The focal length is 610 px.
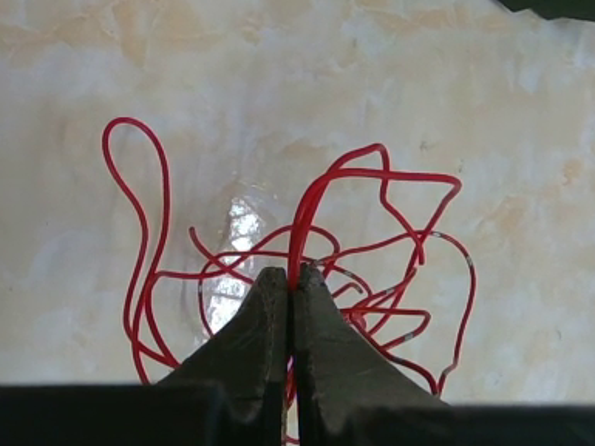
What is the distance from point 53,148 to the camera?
0.194 m

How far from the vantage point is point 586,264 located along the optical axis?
318 millimetres

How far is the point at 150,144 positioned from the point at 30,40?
50 mm

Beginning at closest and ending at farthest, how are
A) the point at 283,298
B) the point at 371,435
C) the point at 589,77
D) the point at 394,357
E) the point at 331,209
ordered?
the point at 371,435 < the point at 283,298 < the point at 331,209 < the point at 394,357 < the point at 589,77

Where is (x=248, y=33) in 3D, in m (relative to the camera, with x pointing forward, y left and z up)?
(0.221, 0.018, 0.070)

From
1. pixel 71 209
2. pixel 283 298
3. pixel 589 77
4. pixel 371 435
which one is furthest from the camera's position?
pixel 589 77

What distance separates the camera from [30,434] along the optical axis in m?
0.033

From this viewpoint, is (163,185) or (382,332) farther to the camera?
(382,332)

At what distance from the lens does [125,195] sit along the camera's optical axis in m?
0.206

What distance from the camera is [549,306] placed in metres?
0.308

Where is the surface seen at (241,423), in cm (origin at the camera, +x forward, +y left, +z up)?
(4.3, 0.4, -1.4)

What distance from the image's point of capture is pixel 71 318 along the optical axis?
0.201 metres

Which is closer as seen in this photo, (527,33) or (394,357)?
(394,357)

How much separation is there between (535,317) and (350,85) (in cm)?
15.4

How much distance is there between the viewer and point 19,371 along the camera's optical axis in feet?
0.639

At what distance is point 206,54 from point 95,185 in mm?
61

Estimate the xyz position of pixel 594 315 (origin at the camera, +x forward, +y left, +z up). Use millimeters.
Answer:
(325, -159, -49)

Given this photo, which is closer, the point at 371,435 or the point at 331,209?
the point at 371,435

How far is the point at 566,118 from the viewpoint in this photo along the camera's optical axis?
0.993 feet

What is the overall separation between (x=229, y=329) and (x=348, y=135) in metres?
0.155

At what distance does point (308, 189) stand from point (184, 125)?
5.0cm

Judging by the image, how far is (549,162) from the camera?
0.984 ft

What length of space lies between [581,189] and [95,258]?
24.3 centimetres
